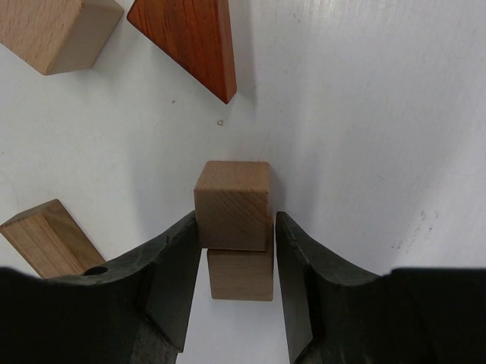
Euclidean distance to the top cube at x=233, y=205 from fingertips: 0.03 m
